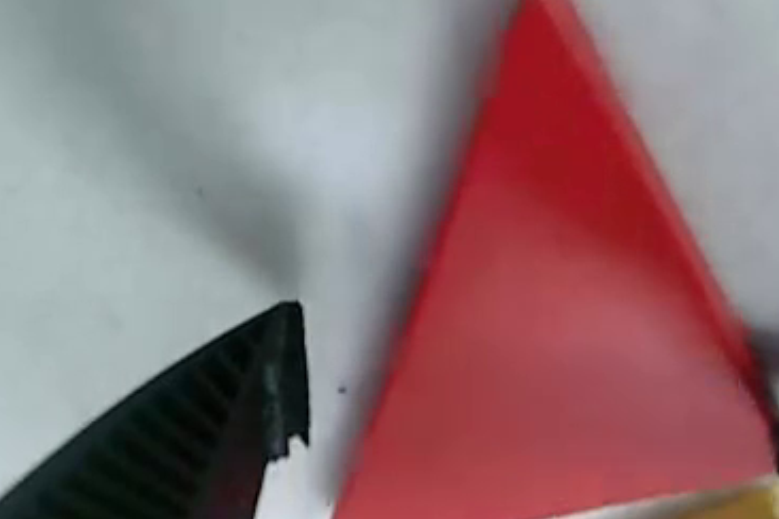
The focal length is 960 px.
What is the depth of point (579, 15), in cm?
10.4
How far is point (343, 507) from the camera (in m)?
0.149
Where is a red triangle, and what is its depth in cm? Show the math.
Pixel: (573, 371)
Edge pixels: (433, 259), (753, 374)
Size in pixels = √((753 − 433)² + (374 − 259)²) = 340 px
Physical size ≈ 4.3 cm
Distance from the camera = focal length × physical size / size in pixels = 960 × 4.3 / 340 = 12.1 cm
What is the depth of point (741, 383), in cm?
12.1
